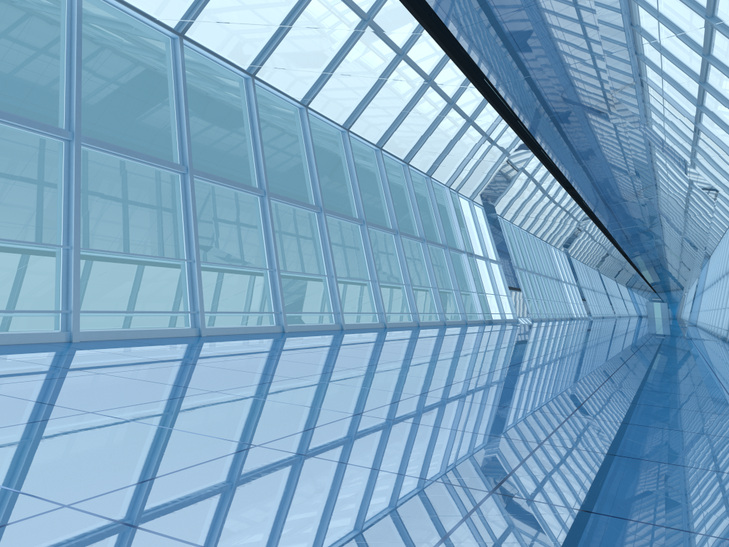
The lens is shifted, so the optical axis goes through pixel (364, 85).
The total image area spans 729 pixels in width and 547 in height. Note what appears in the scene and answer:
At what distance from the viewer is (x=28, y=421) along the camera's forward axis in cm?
275

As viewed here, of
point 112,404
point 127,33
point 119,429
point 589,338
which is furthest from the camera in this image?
point 127,33

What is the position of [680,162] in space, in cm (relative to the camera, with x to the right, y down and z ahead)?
(751, 181, 1430)

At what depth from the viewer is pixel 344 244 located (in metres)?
36.0

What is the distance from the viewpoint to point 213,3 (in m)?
7.88

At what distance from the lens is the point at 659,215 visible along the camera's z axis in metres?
21.5

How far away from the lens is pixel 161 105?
167 feet

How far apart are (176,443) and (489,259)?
63.8ft

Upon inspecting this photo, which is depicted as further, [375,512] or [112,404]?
[112,404]

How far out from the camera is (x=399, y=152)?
1649 centimetres

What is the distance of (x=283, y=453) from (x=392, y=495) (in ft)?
2.05

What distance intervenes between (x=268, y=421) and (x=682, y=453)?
2.04 m

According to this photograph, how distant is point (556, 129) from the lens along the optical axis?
35.5 feet

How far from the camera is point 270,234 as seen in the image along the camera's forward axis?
33.7ft

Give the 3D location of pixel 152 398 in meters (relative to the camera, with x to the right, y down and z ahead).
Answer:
(-1.22, 1.80, 3.47)

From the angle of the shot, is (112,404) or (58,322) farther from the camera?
(58,322)

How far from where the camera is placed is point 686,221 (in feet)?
77.4

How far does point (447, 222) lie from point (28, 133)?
125ft

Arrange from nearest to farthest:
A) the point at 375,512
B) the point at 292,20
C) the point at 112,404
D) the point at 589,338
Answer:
the point at 375,512, the point at 112,404, the point at 292,20, the point at 589,338

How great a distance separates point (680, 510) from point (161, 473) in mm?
1806

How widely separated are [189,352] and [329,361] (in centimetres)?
137

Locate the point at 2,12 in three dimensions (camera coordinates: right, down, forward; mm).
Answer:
(-33384, -6740, 55584)
